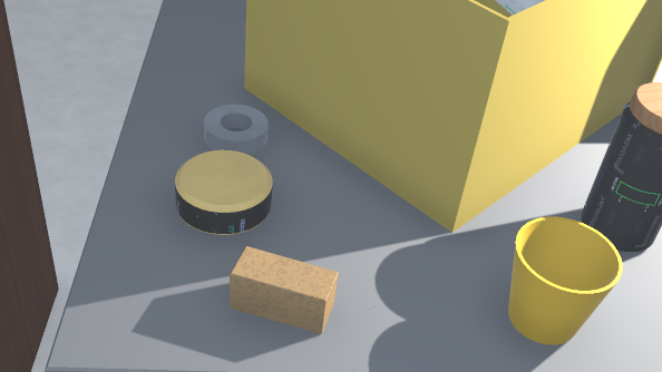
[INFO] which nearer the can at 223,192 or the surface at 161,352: surface at 161,352
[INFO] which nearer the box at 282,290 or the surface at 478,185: box at 282,290
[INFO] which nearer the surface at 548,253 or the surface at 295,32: surface at 548,253
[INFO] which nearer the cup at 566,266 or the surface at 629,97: cup at 566,266
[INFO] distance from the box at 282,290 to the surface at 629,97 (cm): 53.0
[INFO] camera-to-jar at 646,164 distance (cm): 65.0
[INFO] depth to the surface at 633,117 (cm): 65.2
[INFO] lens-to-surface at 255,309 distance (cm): 61.5
